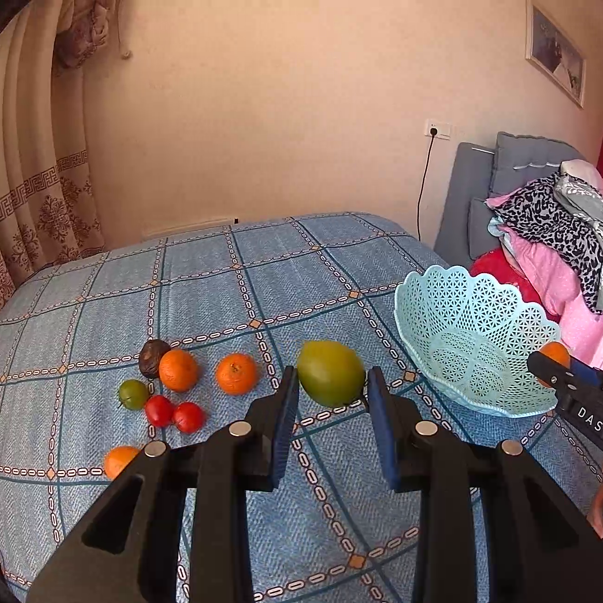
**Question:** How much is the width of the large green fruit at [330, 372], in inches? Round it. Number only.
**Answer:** 1

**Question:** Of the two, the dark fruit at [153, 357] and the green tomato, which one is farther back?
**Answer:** dark fruit

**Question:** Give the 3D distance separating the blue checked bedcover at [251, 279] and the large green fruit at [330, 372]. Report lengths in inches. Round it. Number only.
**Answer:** 12

